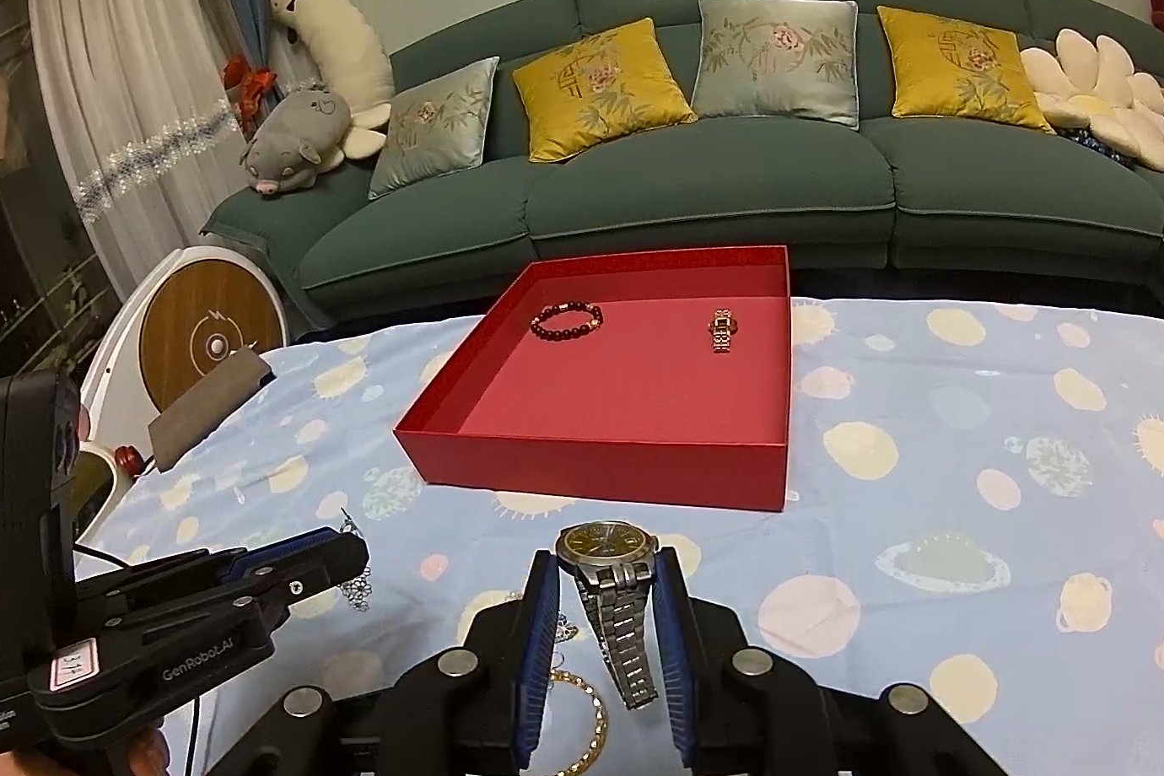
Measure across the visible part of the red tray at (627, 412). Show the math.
True span ≈ 25.2 cm
Opposite edges: (445, 365), (789, 379)
Apparent span = √((789 - 445)² + (379 - 365)²) = 344 px
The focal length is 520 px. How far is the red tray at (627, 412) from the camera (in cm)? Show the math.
Distance from the camera = focal length · true span / apparent span = 520 · 25.2 / 344 = 38.1 cm
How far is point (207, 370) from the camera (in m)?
1.00
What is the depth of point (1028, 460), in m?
0.24
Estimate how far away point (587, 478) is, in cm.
29.3
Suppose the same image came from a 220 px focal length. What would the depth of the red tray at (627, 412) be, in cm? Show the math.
Distance from the camera = focal length · true span / apparent span = 220 · 25.2 / 344 = 16.1 cm
